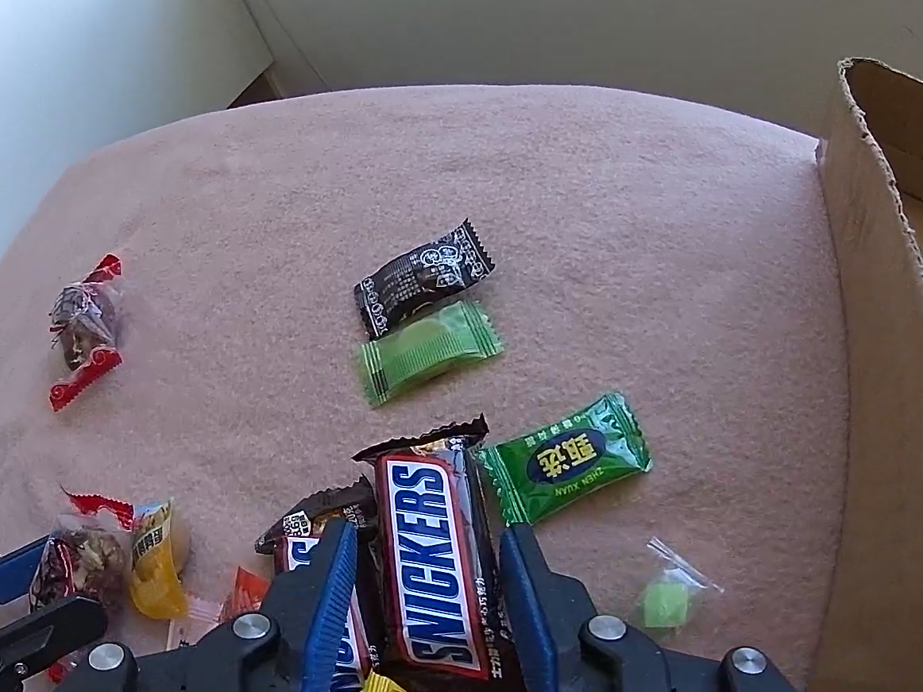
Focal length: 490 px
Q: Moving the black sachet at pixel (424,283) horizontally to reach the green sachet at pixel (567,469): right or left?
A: right
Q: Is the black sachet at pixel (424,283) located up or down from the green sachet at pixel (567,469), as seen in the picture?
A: up
